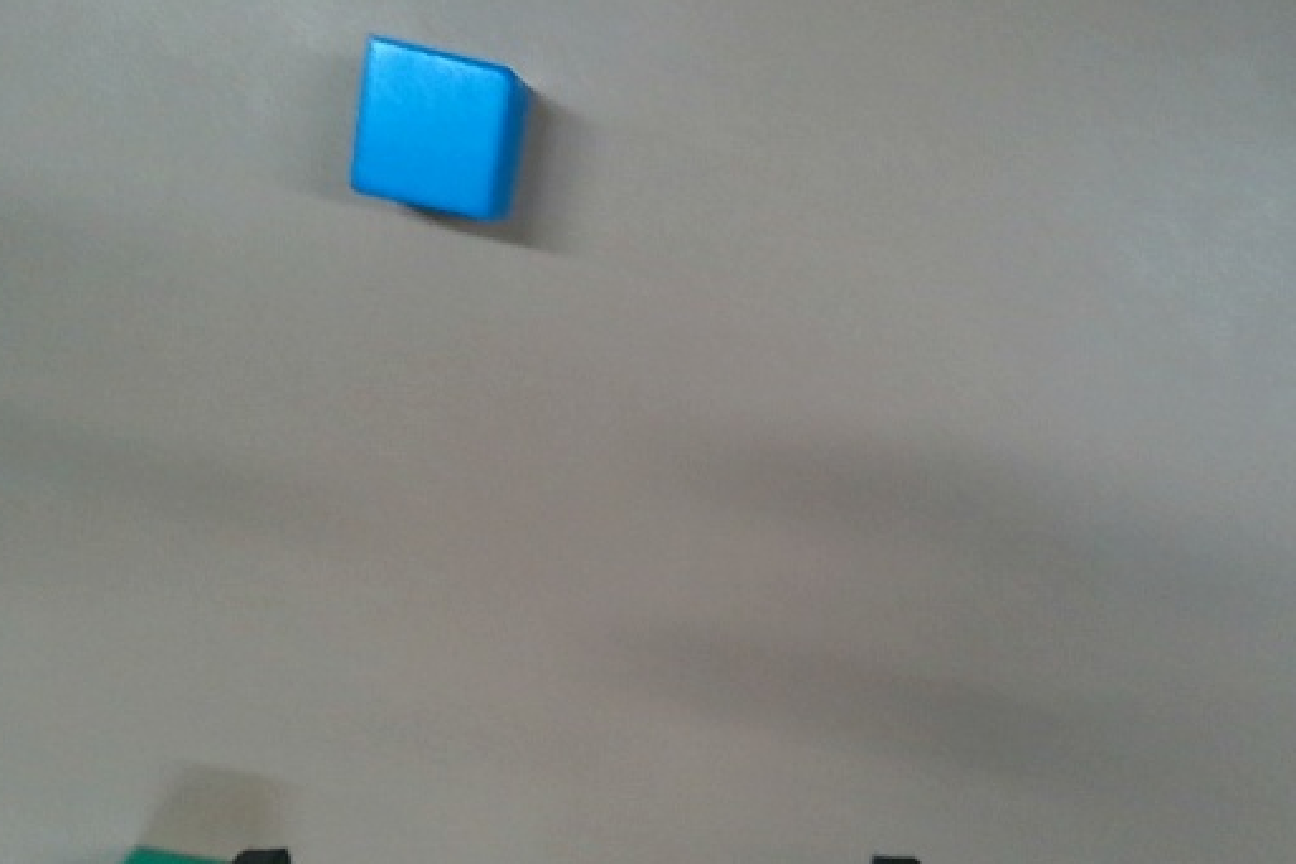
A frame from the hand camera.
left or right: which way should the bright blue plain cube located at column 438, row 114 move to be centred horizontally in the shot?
right

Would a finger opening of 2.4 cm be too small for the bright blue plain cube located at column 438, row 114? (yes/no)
yes

